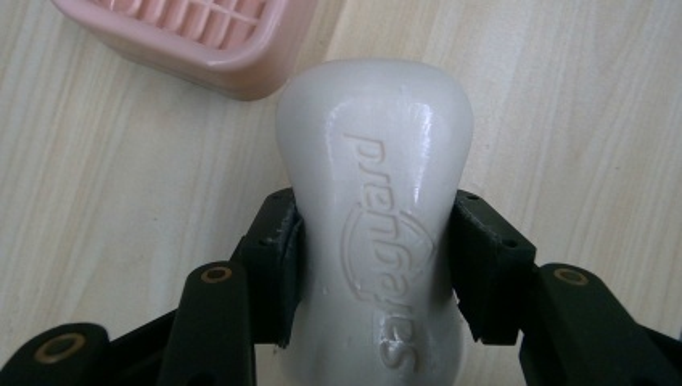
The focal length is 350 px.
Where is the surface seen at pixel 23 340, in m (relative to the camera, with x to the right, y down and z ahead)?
(-0.138, 0.064, 0.151)

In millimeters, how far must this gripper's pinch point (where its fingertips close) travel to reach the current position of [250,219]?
62

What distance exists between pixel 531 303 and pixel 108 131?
0.551 ft

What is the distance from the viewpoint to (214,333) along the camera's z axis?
0.053m

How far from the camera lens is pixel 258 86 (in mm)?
135

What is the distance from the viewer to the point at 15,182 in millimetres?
150

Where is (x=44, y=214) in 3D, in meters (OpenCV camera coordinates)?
(-0.129, 0.009, 0.150)

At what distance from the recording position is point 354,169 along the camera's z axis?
72 mm

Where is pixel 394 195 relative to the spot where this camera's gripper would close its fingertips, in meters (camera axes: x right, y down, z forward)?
(0.001, -0.007, -0.041)

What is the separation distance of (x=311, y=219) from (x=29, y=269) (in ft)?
0.496

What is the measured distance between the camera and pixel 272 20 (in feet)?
0.372

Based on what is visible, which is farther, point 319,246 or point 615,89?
point 615,89

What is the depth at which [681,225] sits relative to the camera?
0.157m

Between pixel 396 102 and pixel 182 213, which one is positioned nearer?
pixel 396 102

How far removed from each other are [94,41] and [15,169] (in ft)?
0.214

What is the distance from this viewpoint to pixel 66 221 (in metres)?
0.150

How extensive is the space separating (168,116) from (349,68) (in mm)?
107

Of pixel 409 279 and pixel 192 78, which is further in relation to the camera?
pixel 192 78

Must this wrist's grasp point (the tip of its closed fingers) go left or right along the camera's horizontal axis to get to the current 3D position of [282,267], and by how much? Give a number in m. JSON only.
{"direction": "left", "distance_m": 0.021}

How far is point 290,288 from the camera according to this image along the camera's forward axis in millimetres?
75

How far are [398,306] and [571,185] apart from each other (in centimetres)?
12.7

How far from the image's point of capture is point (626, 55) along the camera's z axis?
15.5 cm

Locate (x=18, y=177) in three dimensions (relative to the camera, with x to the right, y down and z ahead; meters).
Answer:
(-0.140, -0.007, 0.150)

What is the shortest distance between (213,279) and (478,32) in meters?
0.150

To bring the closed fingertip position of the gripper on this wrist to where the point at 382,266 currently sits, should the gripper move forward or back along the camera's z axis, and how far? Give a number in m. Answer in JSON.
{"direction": "back", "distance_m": 0.042}
